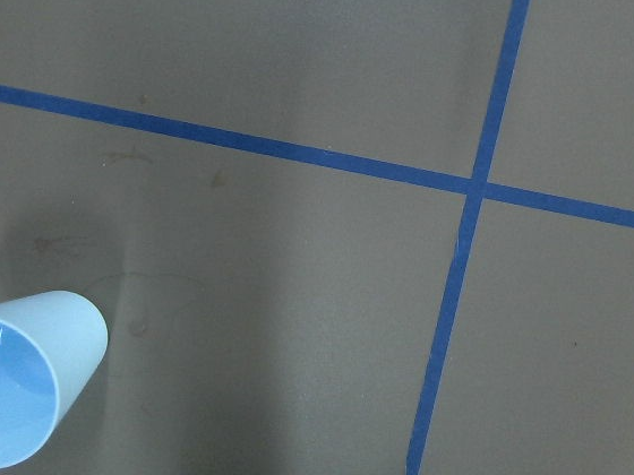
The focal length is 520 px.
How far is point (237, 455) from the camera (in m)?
0.336
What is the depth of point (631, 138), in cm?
31.6
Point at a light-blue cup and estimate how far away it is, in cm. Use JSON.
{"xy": [5, 366], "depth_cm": 29.9}
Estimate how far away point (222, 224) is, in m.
0.321
